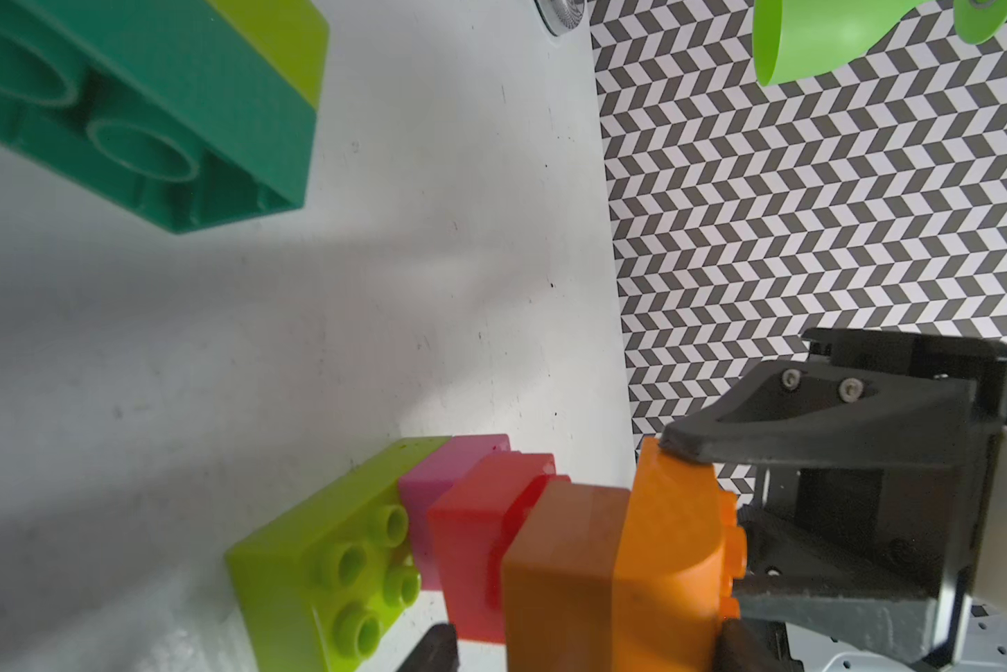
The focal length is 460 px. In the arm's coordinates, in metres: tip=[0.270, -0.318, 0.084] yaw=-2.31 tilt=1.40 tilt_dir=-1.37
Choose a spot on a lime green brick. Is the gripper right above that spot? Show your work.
Lime green brick: at (326, 581)
Going straight down, the gripper lands at: (381, 628)
Gap right in the image ≈ -0.017 m
Gap up in the image ≈ 0.009 m
Image right, in the arm's axes = (cos(yaw), sin(yaw)) = (cos(-2.31), sin(-2.31)) = (-0.674, -0.739)
Image up, in the arm's axes = (-sin(yaw), cos(yaw)) = (0.739, -0.674)
Move = gap right × image right + gap up × image up = -0.017 × (-0.674, -0.739) + 0.009 × (0.739, -0.674) = (0.018, 0.006) m
Goal = tip + move = (0.270, -0.318) + (0.018, 0.006) = (0.288, -0.312) m
Distance to move = √(0.018² + 0.006²) = 0.019 m
Lined up (within 0.02 m)? 0.019 < 0.02, so yes
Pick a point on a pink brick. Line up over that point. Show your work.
Pink brick: at (446, 465)
Going straight down, the gripper lands at: (381, 628)
Gap right in the image ≈ 0.007 m
Gap up in the image ≈ 0.036 m
Image right, in the arm's axes = (cos(yaw), sin(yaw)) = (cos(-2.31), sin(-2.31)) = (-0.674, -0.739)
Image up, in the arm's axes = (-sin(yaw), cos(yaw)) = (0.739, -0.674)
Move = gap right × image right + gap up × image up = 0.007 × (-0.674, -0.739) + 0.036 × (0.739, -0.674) = (0.022, -0.029) m
Goal = tip + move = (0.270, -0.318) + (0.022, -0.029) = (0.292, -0.347) m
Distance to move = √(0.022² + (-0.029)²) = 0.036 m
Lined up already (within 0.02 m)? 0.036 ≥ 0.02, so no
